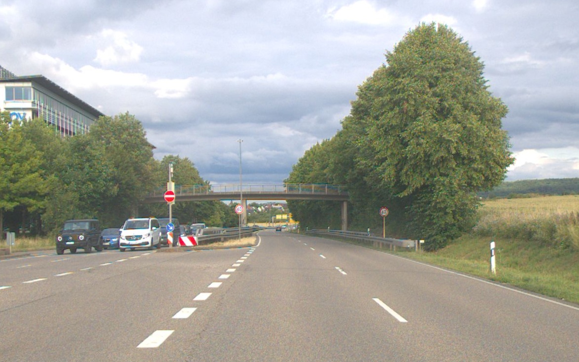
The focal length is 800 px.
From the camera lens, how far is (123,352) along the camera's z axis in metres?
9.36

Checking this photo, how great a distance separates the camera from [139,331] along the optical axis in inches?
441

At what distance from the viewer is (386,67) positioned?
57.7m

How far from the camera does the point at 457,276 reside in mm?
23681

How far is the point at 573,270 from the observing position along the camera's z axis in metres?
26.1

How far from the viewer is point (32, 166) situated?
78.9 metres

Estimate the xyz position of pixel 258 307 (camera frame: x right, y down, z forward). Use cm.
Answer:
(-56, 220, 1451)

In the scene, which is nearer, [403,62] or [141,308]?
[141,308]

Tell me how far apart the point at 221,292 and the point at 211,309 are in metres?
3.59

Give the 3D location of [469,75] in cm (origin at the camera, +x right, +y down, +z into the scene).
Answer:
(1157, -648, 5144)

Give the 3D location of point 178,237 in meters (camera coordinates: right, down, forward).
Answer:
(-6.45, 3.15, 46.02)

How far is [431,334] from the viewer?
11097 mm

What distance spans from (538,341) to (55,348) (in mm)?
6259

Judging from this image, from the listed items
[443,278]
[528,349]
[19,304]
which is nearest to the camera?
[528,349]

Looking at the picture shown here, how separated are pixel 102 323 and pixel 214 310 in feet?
8.19

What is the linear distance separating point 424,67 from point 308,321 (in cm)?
3706

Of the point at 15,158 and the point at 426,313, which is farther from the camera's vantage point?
the point at 15,158

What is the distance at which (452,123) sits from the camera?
48.5m

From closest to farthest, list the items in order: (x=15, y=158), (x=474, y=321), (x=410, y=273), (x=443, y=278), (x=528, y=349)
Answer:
(x=528, y=349), (x=474, y=321), (x=443, y=278), (x=410, y=273), (x=15, y=158)

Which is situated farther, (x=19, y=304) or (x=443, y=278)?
(x=443, y=278)

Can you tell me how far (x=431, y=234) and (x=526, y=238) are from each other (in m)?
13.3

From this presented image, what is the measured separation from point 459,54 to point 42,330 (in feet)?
137

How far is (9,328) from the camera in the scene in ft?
38.2
